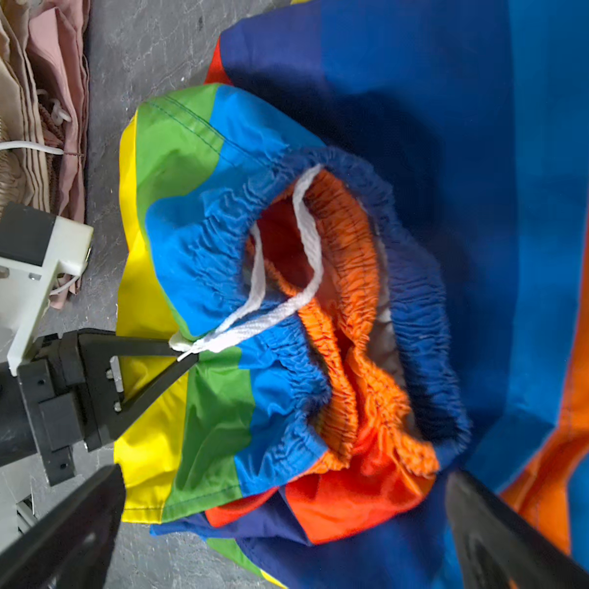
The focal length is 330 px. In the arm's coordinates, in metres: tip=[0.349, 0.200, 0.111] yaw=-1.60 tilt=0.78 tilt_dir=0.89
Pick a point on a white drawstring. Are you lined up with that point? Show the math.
White drawstring: at (272, 316)
Going straight down, the gripper lands at: (356, 427)
Gap right in the picture ≈ -0.025 m
Gap up in the picture ≈ 0.041 m
Picture right, in the arm's axes = (cos(yaw), sin(yaw)) = (cos(-1.60), sin(-1.60)) = (-0.029, -1.000)
Picture up, in the arm's axes = (-sin(yaw), cos(yaw)) = (1.000, -0.029)
Move = gap right × picture right + gap up × picture up = -0.025 × (-0.029, -1.000) + 0.041 × (1.000, -0.029) = (0.042, 0.024) m
Target = tip + move = (0.349, 0.200) + (0.042, 0.024) = (0.391, 0.224) m
Length of the move = √(0.042² + 0.024²) = 0.048 m
Lined up (within 0.02 m)? 0.048 ≥ 0.02, so no
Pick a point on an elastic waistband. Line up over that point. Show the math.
Elastic waistband: at (201, 265)
Going straight down, the gripper lands at: (356, 427)
Gap right in the picture ≈ -0.047 m
Gap up in the picture ≈ 0.060 m
Picture right, in the arm's axes = (cos(yaw), sin(yaw)) = (cos(-1.60), sin(-1.60)) = (-0.029, -1.000)
Picture up, in the arm's axes = (-sin(yaw), cos(yaw)) = (1.000, -0.029)
Move = gap right × picture right + gap up × picture up = -0.047 × (-0.029, -1.000) + 0.060 × (1.000, -0.029) = (0.061, 0.045) m
Target = tip + move = (0.349, 0.200) + (0.061, 0.045) = (0.410, 0.245) m
Length of the move = √(0.061² + 0.045²) = 0.076 m
Lined up before the move (within 0.02 m)? 0.076 ≥ 0.02, so no
